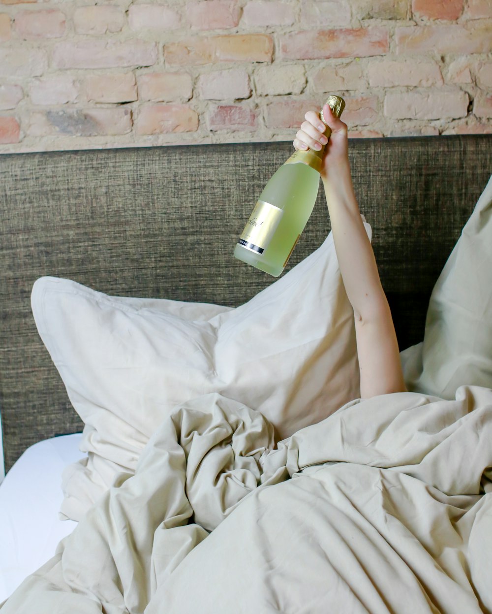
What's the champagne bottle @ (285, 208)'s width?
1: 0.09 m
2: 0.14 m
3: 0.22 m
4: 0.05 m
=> 1: 0.09 m
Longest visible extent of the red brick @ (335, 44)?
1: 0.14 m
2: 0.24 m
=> 2: 0.24 m
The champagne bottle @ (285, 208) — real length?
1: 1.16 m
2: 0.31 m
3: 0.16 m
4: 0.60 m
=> 2: 0.31 m
